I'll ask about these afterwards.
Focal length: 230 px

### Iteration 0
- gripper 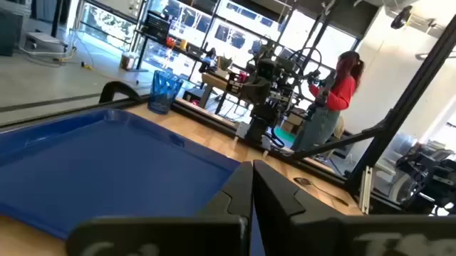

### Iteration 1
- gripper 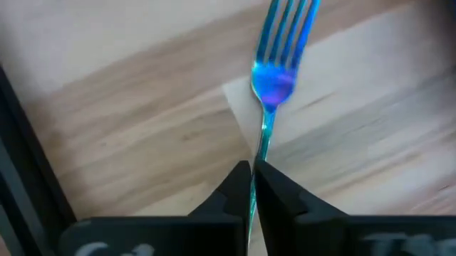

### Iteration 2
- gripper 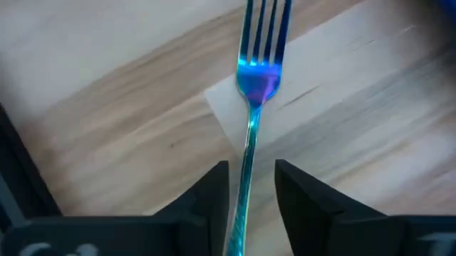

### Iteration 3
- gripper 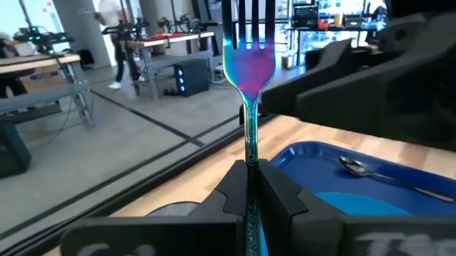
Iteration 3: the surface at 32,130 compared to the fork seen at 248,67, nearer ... The fork seen at 248,67
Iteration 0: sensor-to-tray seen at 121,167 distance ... 39.5 cm
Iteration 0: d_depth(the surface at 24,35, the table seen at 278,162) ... 236.3 cm
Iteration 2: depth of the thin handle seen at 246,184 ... 13.0 cm
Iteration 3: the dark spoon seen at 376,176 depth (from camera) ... 42.6 cm
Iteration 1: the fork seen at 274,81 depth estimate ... 12.8 cm
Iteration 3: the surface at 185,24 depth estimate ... 406.9 cm
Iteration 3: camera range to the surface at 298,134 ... 58.6 cm
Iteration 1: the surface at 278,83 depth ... 12.8 cm
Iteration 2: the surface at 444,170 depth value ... 13.5 cm
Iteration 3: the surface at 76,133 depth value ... 279.0 cm
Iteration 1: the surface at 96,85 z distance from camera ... 13.0 cm
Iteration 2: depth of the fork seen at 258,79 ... 13.1 cm
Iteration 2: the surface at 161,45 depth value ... 13.6 cm
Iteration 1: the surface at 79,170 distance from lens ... 12.9 cm
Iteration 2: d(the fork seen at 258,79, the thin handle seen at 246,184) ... 6.0 cm
